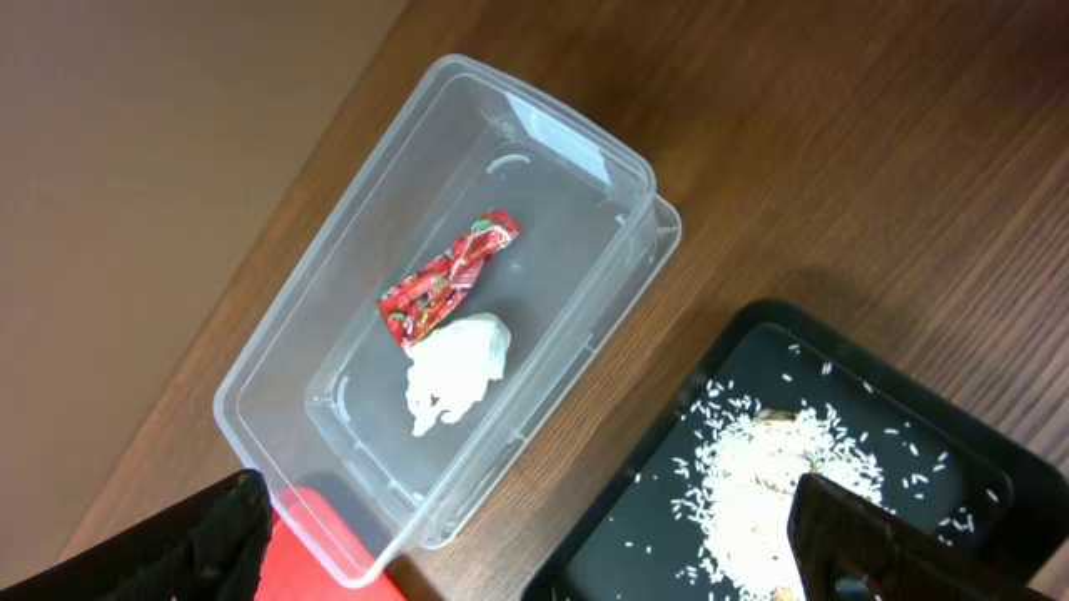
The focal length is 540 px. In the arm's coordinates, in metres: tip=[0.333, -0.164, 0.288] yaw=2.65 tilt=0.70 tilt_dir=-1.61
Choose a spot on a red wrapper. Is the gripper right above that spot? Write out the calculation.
Red wrapper: at (418, 303)
Where the gripper would land: (683, 428)
Offset right in the picture: about -0.201 m
Offset up in the picture: about 0.096 m
Picture right, in the arm's axes = (cos(yaw), sin(yaw)) = (cos(2.65), sin(2.65)) = (-0.882, 0.472)
Picture up, in the arm's axes = (-sin(yaw), cos(yaw)) = (-0.472, -0.882)
Move = offset right * picture right + offset up * picture up = -0.201 * (-0.882, 0.472) + 0.096 * (-0.472, -0.882) = (0.132, -0.180) m
New position = tip + move = (0.333, -0.164) + (0.132, -0.180) = (0.465, -0.344) m
Distance to move = sqrt(0.132^2 + (-0.180)^2) = 0.223 m
Lined up (within 0.02 m)? 0.223 >= 0.02, so no
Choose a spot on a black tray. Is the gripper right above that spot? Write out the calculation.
Black tray: at (598, 568)
Where the gripper would land: (683, 428)
Offset right in the picture: about -0.061 m
Offset up in the picture: about -0.096 m
Picture right, in the arm's axes = (cos(yaw), sin(yaw)) = (cos(2.65), sin(2.65)) = (-0.882, 0.472)
Picture up, in the arm's axes = (-sin(yaw), cos(yaw)) = (-0.472, -0.882)
Move = offset right * picture right + offset up * picture up = -0.061 * (-0.882, 0.472) + (-0.096) * (-0.472, -0.882) = (0.099, 0.056) m
New position = tip + move = (0.333, -0.164) + (0.099, 0.056) = (0.432, -0.108) m
Distance to move = sqrt(0.099^2 + 0.056^2) = 0.114 m
Lined up (within 0.02 m)? 0.114 >= 0.02, so no
